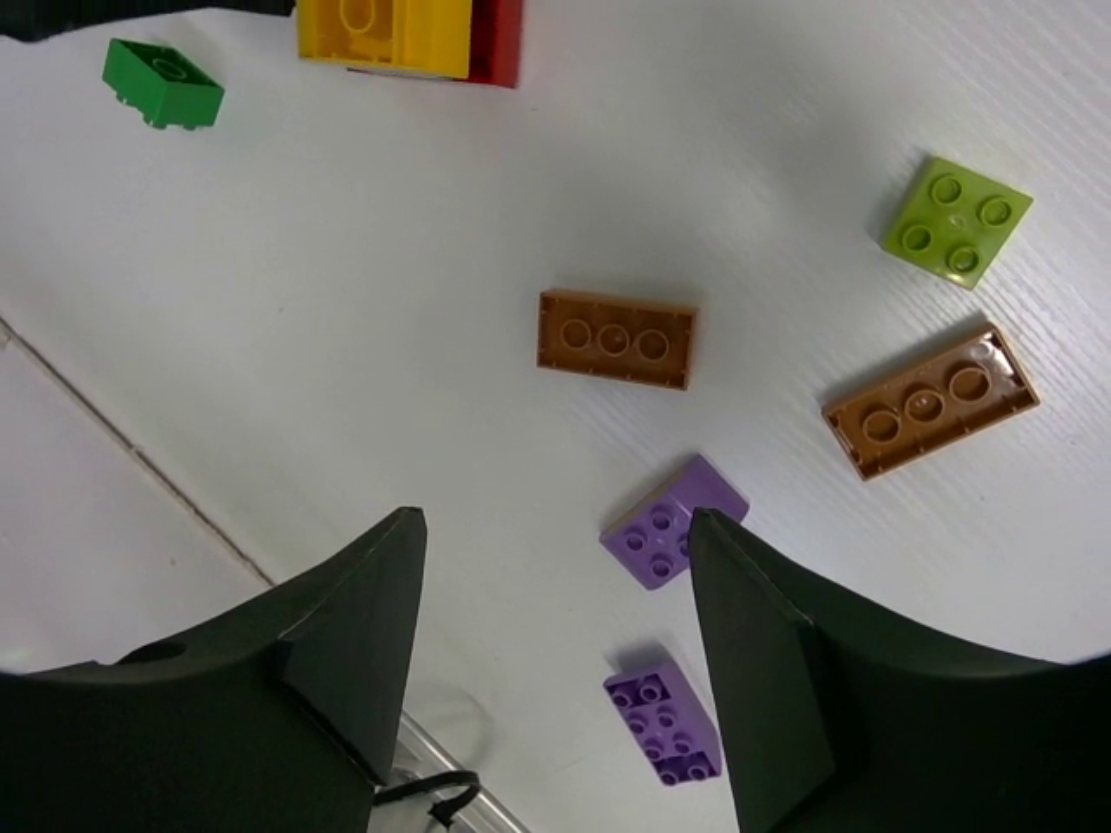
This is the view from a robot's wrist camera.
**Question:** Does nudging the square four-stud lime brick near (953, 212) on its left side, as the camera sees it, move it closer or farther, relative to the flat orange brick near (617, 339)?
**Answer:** farther

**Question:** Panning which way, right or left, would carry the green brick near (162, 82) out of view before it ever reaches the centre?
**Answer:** right

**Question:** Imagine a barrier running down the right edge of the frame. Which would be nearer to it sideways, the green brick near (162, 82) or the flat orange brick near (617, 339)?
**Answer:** the flat orange brick

